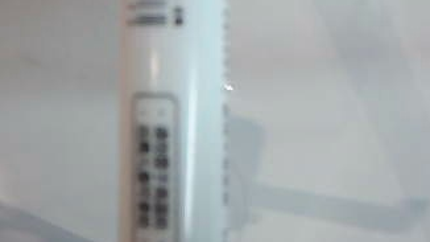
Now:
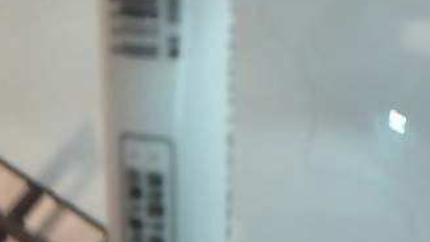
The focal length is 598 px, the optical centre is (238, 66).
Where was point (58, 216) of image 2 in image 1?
out of view
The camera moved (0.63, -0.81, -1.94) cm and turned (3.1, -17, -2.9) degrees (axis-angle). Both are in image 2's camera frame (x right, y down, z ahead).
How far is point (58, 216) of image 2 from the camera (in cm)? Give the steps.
In image 1: out of view, so can't triangulate
Depth ≈ 122.9 cm
